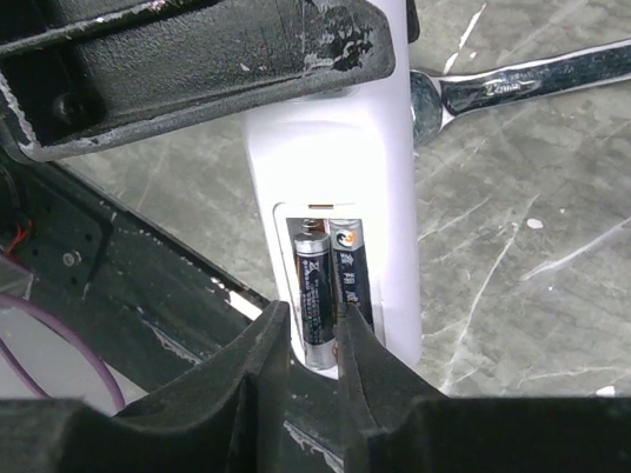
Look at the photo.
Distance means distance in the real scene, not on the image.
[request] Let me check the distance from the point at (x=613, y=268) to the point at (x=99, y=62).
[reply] 26.4 cm.
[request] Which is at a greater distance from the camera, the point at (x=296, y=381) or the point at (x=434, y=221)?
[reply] The point at (x=296, y=381).
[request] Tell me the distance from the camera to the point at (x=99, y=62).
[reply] 11.5 cm.
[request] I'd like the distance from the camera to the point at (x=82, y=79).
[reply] 11.7 cm.
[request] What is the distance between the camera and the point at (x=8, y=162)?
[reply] 38.4 cm.
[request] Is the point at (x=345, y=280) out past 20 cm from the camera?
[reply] No.
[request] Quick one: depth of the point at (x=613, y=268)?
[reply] 26.7 cm.
